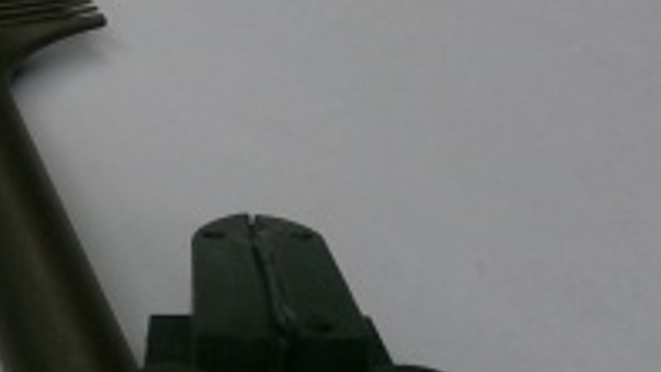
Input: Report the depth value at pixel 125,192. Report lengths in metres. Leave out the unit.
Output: 0.137
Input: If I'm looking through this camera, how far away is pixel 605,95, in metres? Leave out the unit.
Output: 0.196
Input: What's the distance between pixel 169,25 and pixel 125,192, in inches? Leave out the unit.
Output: 1.9
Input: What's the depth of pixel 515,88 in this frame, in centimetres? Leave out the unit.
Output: 18.8
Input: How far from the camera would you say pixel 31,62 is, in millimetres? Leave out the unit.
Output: 147
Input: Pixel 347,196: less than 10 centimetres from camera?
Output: no
